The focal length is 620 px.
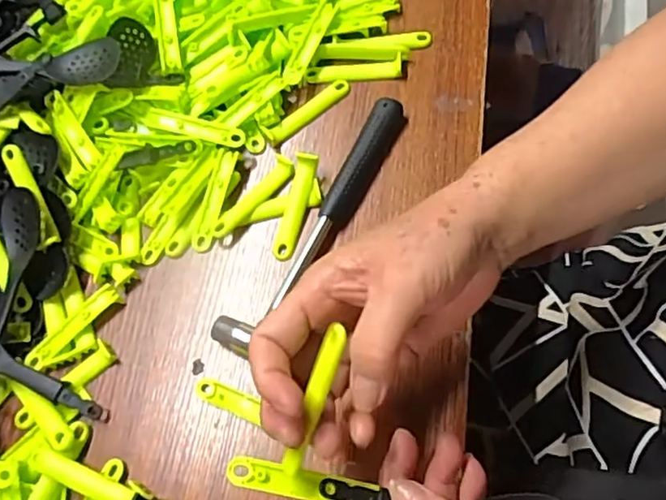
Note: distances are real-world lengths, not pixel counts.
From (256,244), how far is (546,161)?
0.675ft

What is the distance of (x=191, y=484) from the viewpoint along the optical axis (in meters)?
0.37

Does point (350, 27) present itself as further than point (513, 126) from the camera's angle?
No

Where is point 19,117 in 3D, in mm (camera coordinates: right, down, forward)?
(-226, -96, 440)

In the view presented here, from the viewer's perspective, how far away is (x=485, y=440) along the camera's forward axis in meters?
0.51

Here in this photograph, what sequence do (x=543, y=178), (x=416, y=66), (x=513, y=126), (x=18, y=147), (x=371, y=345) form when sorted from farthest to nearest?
(x=513, y=126), (x=416, y=66), (x=18, y=147), (x=543, y=178), (x=371, y=345)

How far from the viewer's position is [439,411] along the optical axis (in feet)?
1.23

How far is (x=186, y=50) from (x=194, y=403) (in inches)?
10.29

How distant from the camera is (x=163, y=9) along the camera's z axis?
468 millimetres

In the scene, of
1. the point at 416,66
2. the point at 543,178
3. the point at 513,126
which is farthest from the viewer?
the point at 513,126

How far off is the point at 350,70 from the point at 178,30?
5.28 inches

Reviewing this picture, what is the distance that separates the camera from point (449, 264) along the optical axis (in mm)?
283

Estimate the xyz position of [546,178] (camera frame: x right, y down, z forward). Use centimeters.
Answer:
(10.8, -3.6, 31.4)

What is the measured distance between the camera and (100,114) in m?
0.46

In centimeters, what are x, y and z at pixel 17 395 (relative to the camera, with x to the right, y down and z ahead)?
(-21.0, 9.7, 40.7)

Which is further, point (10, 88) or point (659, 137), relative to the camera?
point (10, 88)

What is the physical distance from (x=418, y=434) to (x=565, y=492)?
0.330 feet

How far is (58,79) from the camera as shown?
0.45 metres

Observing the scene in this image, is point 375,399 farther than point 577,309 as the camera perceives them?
No

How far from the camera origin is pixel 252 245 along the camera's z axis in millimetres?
434

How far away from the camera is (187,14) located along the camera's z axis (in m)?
0.47

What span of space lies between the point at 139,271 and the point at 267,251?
9.4 cm

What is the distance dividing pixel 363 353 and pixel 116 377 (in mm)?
210
